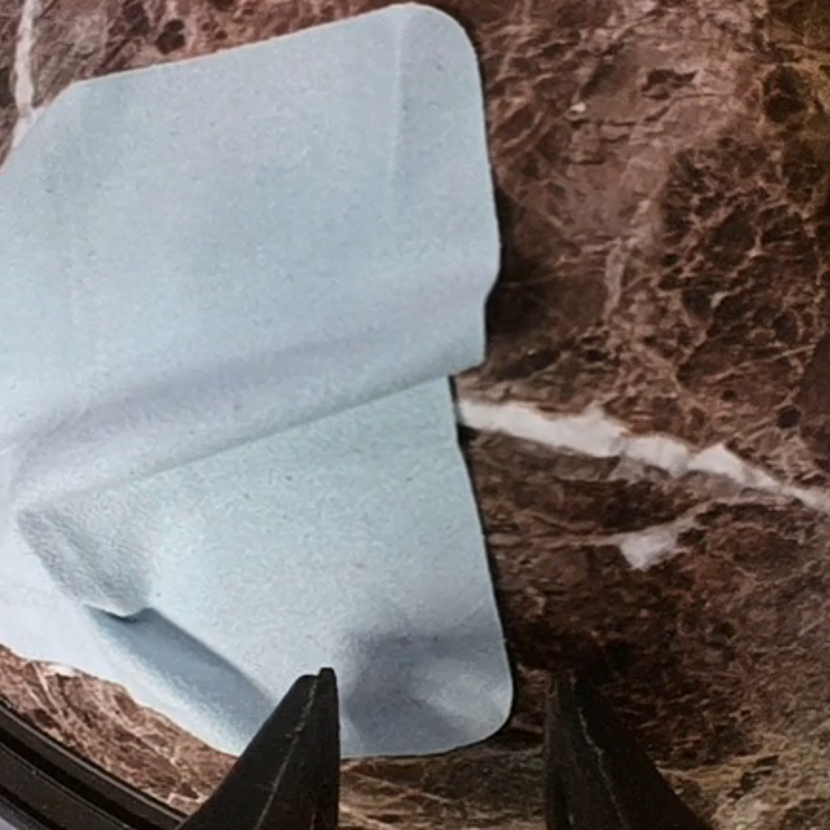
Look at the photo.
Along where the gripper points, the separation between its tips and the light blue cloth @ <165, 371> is 2.3 centimeters.
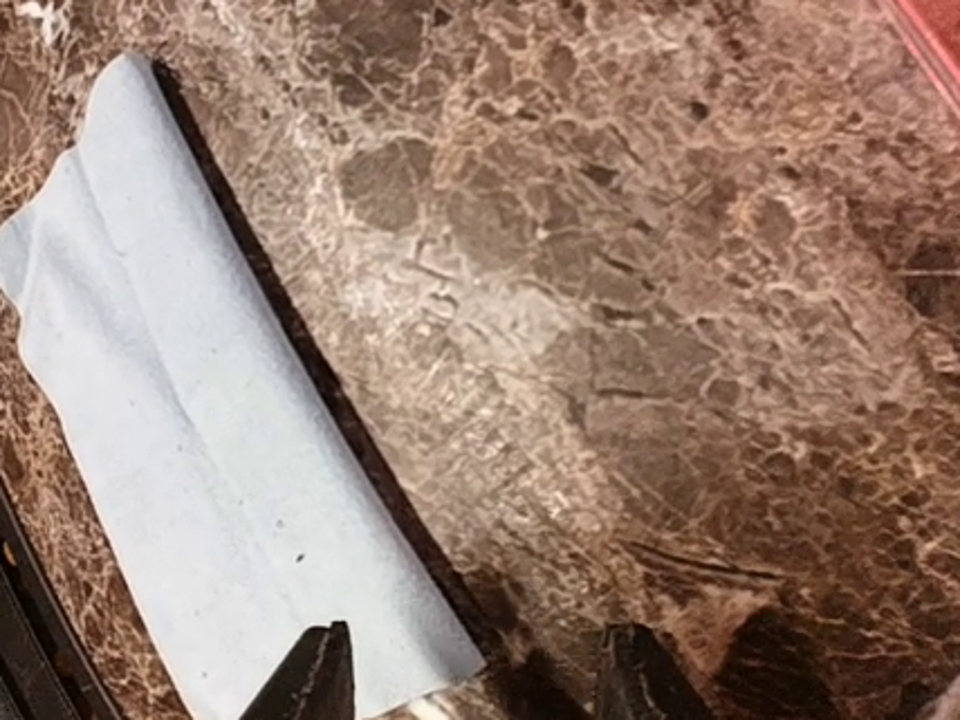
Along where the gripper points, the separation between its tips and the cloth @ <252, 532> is 3.3 centimeters.
